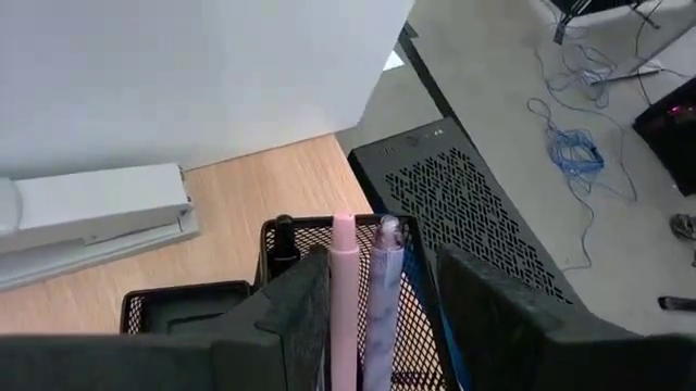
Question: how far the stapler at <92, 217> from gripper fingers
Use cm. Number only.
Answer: 12.6

